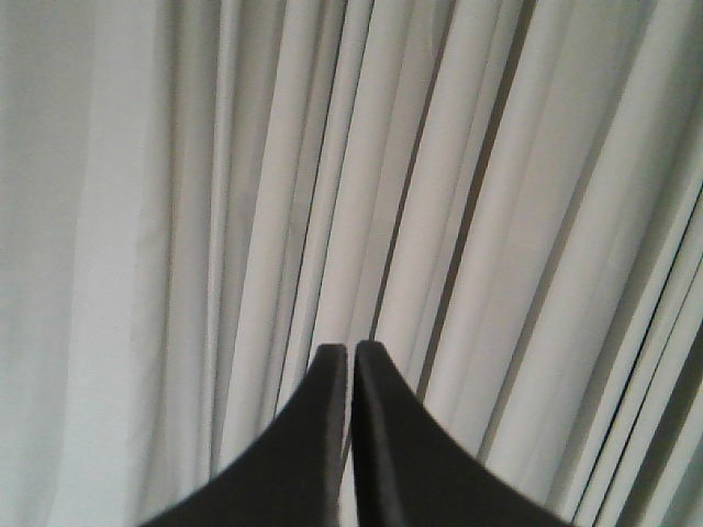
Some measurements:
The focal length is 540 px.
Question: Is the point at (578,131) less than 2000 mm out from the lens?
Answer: yes

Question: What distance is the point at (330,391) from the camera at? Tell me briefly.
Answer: About 93 mm.

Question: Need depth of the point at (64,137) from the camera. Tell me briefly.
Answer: Somewhere near 811 mm.

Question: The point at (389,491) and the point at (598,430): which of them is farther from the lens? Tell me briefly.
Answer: That would be the point at (598,430).

